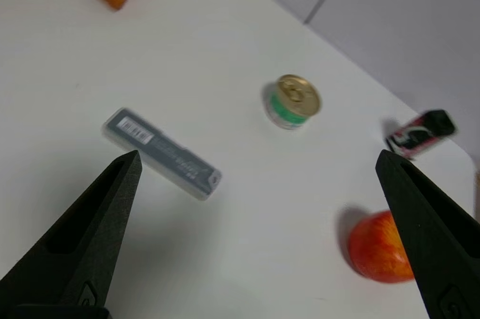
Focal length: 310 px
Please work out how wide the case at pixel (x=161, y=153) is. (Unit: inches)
Roughly 1.4 inches.
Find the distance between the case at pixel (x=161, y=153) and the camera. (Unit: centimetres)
Its depth is about 31.0 centimetres.
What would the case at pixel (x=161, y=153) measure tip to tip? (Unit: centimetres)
12.7 centimetres.
